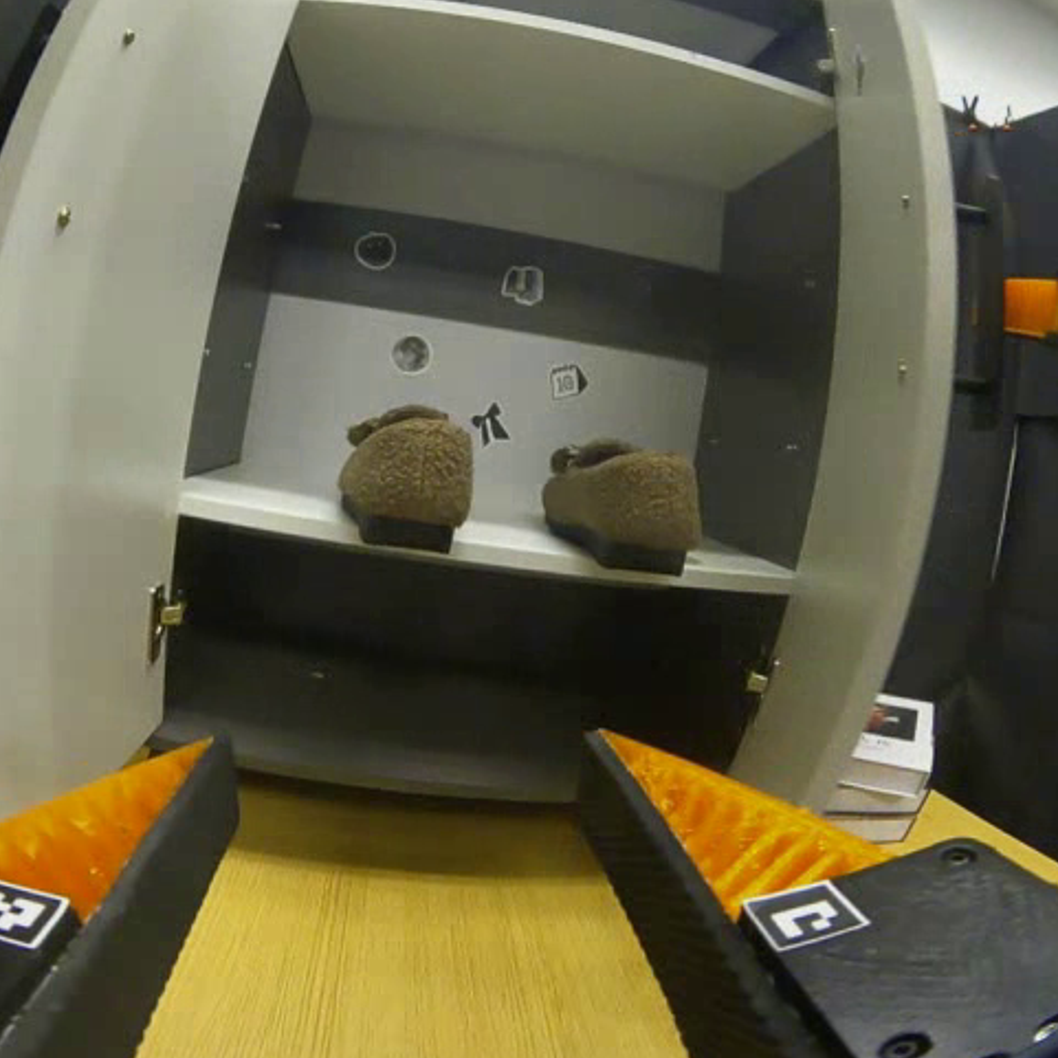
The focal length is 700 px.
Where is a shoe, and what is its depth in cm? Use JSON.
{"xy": [405, 471], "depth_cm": 40.9}
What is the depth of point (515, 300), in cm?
76.5
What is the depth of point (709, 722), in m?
0.59
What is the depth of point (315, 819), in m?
0.61
